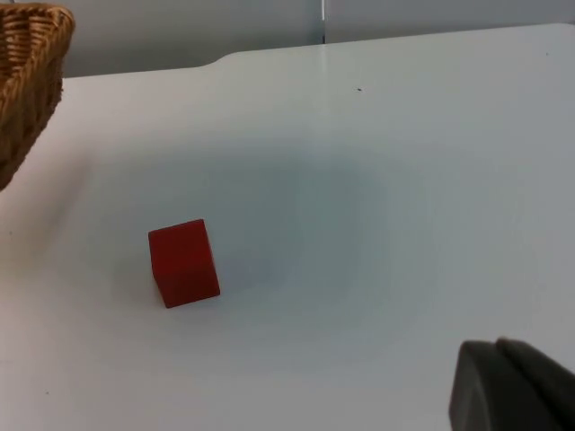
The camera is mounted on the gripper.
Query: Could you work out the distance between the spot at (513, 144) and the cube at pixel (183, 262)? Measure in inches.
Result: 14.9 in
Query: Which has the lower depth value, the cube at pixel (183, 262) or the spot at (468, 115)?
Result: The cube at pixel (183, 262)
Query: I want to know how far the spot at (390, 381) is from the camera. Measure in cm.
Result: 41.8 cm
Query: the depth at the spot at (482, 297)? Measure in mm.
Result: 463 mm
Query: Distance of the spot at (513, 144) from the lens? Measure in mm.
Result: 595 mm
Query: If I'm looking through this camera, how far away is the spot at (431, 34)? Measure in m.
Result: 0.761 m
